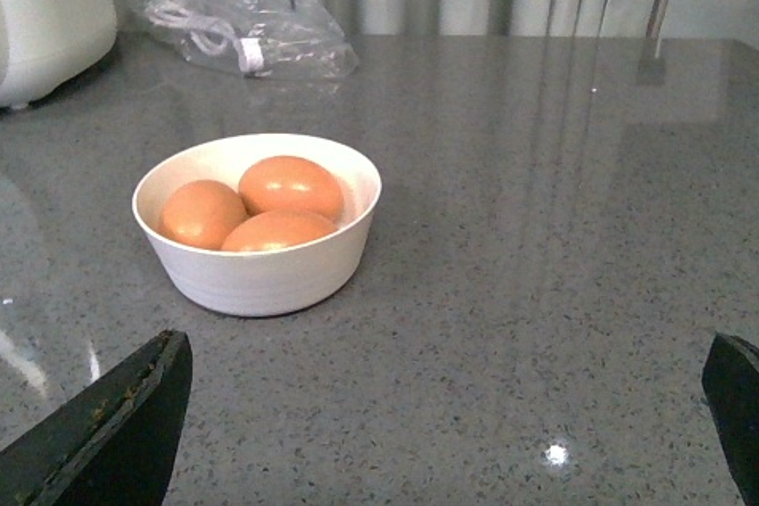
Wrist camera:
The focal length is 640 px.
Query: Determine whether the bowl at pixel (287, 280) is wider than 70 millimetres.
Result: Yep
